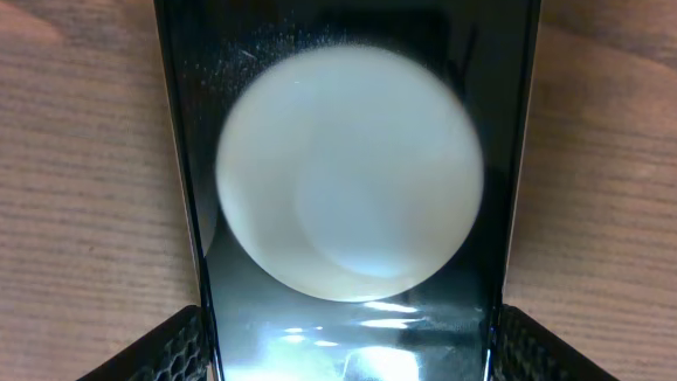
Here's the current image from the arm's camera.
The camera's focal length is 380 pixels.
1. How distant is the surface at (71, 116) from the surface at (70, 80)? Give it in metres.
Approximately 0.008 m
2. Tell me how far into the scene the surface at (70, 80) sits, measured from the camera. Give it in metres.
Approximately 0.083 m
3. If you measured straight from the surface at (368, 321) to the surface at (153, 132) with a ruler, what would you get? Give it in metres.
Approximately 0.069 m
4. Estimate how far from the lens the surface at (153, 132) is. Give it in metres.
Approximately 0.087 m
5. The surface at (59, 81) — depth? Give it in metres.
Approximately 0.084 m
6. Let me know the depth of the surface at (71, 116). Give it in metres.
Approximately 0.086 m
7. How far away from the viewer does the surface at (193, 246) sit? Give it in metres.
Approximately 0.095 m
